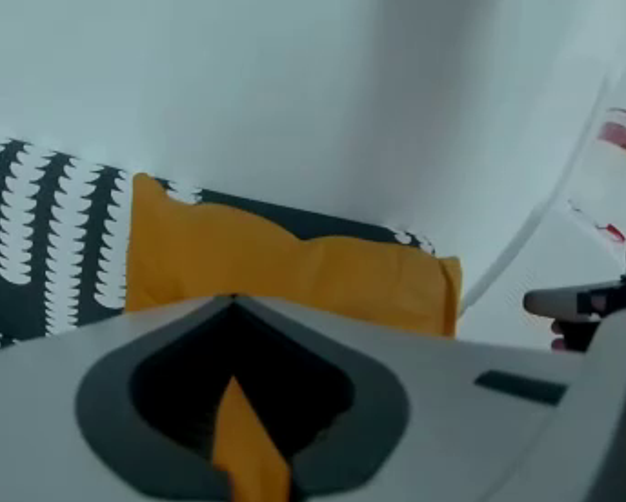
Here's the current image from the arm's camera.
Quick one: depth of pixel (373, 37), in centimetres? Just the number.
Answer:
26.1
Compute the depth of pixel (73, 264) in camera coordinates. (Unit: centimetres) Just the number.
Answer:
23.8
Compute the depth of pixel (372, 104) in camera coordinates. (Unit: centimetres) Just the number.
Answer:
32.1
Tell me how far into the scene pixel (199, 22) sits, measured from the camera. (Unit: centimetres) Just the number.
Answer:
18.3
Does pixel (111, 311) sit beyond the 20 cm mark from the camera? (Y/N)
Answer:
Y
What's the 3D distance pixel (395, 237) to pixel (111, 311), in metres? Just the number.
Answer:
0.437
